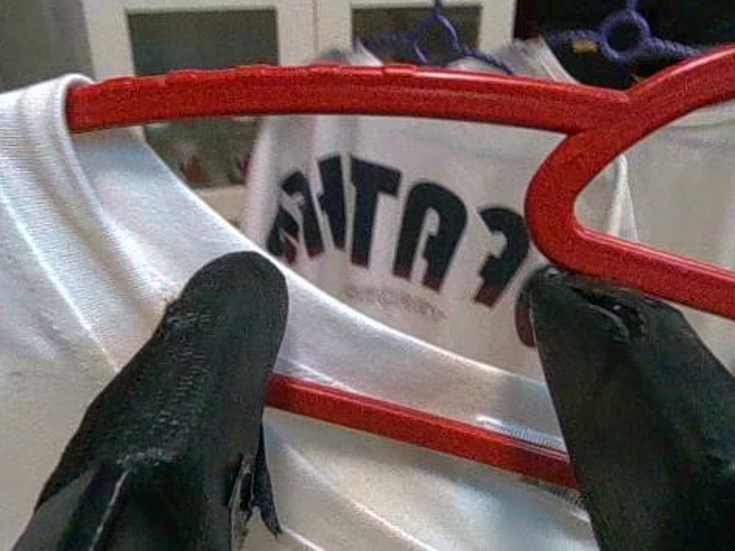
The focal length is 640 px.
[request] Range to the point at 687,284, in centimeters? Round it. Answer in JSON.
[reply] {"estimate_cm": 11}
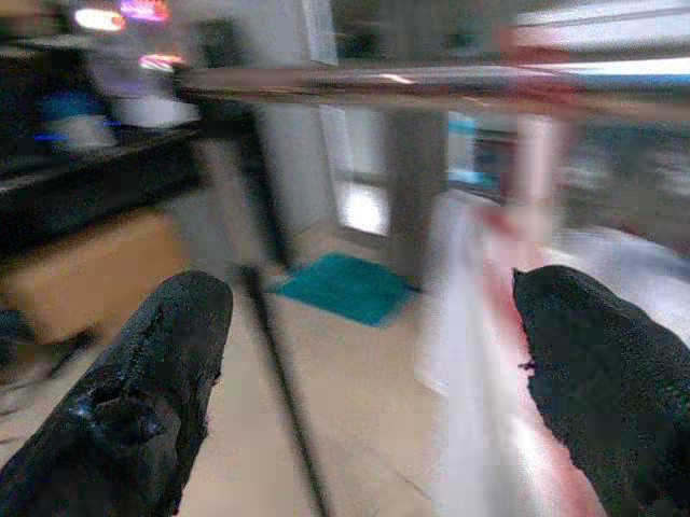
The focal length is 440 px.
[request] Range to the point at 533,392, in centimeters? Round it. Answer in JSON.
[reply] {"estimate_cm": 9}
